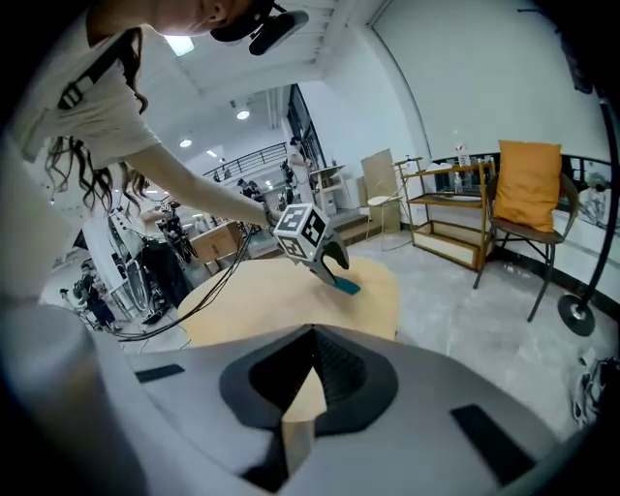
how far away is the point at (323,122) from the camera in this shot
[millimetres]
2415 millimetres, roughly.
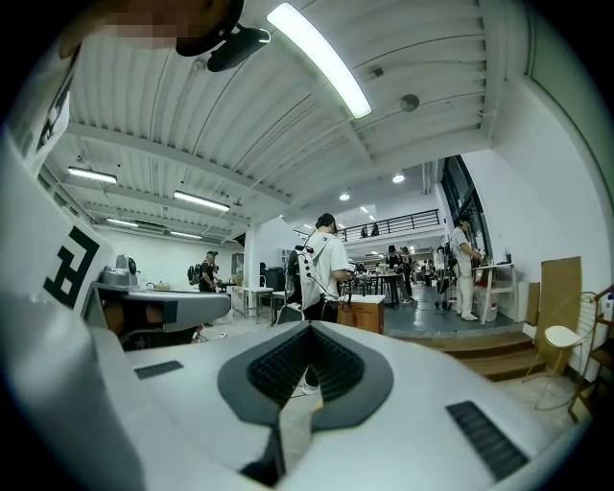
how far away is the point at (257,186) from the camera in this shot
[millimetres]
2594 millimetres, roughly.
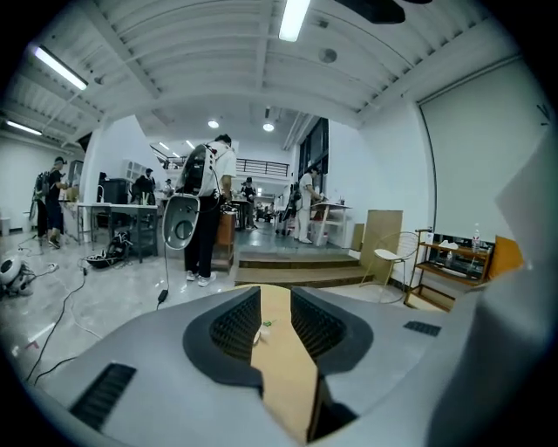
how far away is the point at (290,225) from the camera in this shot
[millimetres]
3236 millimetres, roughly.
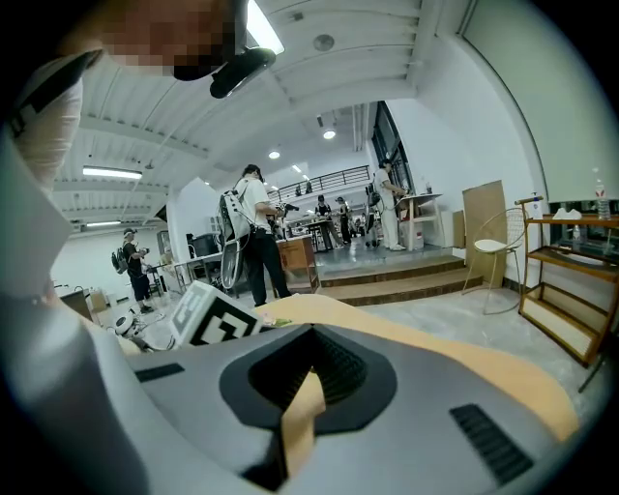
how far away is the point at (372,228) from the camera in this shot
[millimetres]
2981 millimetres, roughly.
